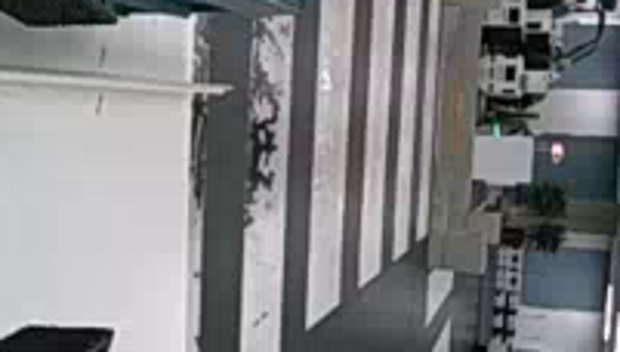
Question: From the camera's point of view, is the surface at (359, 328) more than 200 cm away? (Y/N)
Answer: Y.

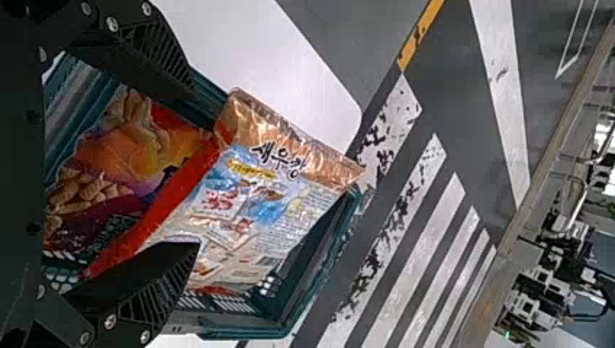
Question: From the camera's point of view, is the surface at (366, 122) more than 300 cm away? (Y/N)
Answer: N.

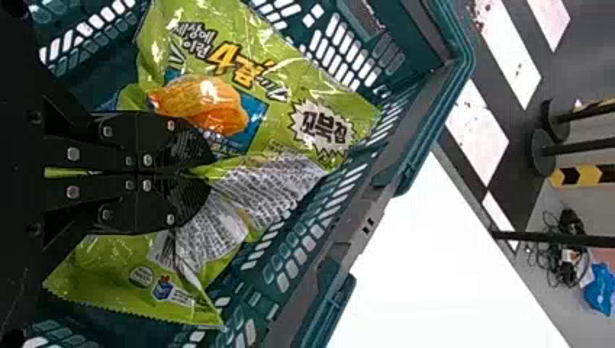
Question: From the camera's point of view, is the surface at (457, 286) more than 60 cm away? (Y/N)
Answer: N.

